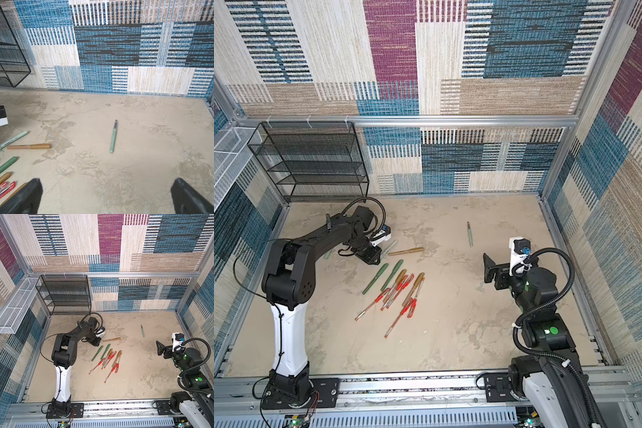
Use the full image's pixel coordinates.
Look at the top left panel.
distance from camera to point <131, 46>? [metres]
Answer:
About 0.523 metres.
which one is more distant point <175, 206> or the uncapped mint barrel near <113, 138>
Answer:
The uncapped mint barrel near <113, 138> is further away.
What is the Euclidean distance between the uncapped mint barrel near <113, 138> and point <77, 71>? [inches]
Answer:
It's about 13.9 inches.
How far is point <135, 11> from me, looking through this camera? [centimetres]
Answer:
It's about 45.9 centimetres away.
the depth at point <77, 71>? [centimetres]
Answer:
62.4 centimetres or so.
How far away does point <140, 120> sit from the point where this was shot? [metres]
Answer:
Its depth is about 0.473 metres.
